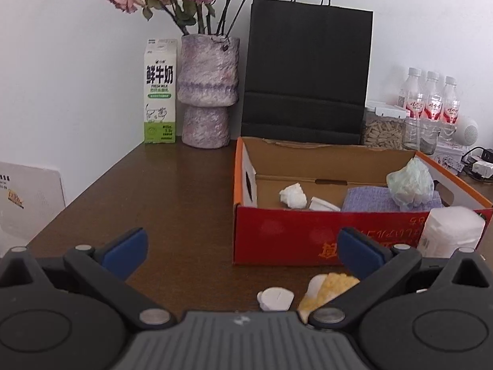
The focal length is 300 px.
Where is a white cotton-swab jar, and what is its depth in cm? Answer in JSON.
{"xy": [449, 236], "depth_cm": 21.8}
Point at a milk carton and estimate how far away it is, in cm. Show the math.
Position in the image: (160, 92)
Edge pixels: (143, 90), (176, 91)
Span in the image = √((176 − 143)² + (91 − 90)²) = 33 px
Real span ≈ 7.3 cm
Distance = focal length × real span ÷ span in the image = 300 × 7.3 ÷ 33 = 66.4 cm
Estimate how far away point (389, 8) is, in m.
0.616
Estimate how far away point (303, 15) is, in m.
0.553
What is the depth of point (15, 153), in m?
0.822
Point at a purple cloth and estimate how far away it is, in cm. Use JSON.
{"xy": [369, 199], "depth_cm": 38.9}
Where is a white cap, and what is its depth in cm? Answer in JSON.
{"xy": [275, 298], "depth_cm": 23.4}
